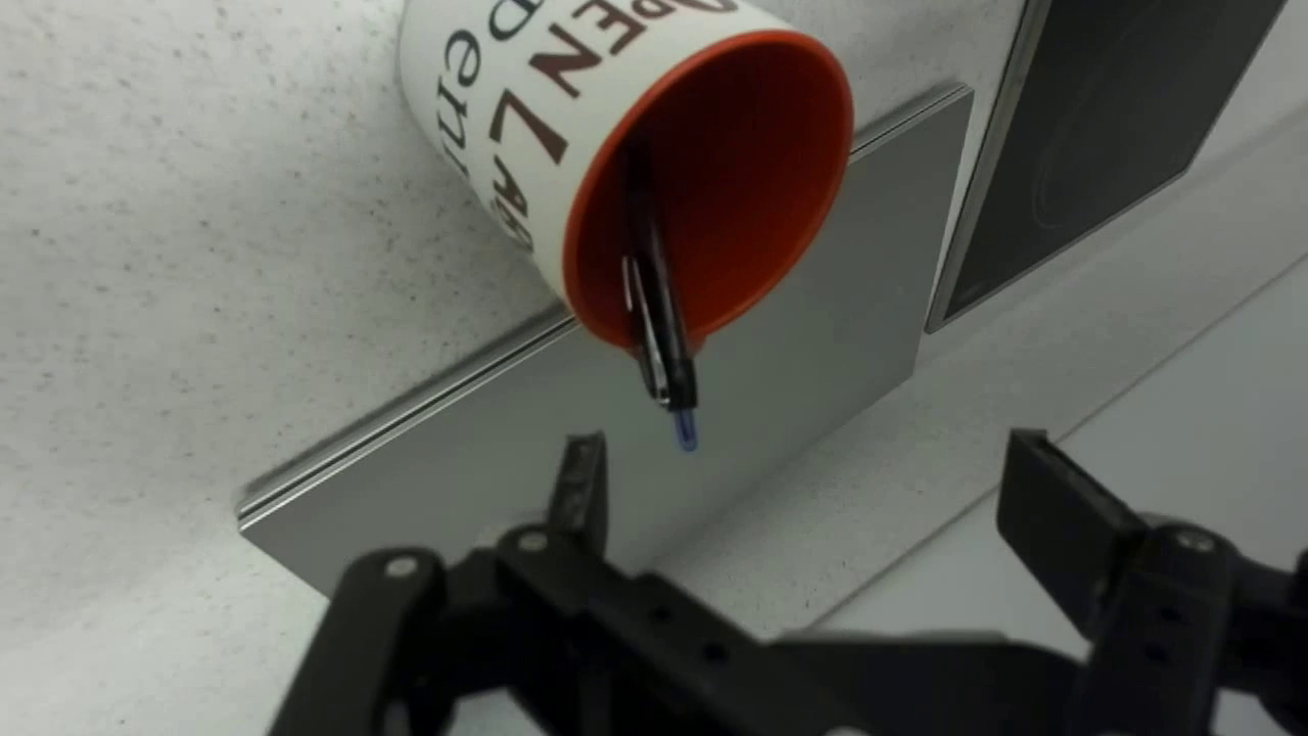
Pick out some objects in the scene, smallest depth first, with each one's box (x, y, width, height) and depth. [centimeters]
- black pen: [622, 146, 76, 306]; 18.6 cm
- white mug: [399, 0, 453, 348]; 20.6 cm
- silver laptop: [238, 86, 734, 506]; 31.1 cm
- black induction cooktop: [927, 0, 357, 331]; 46.0 cm

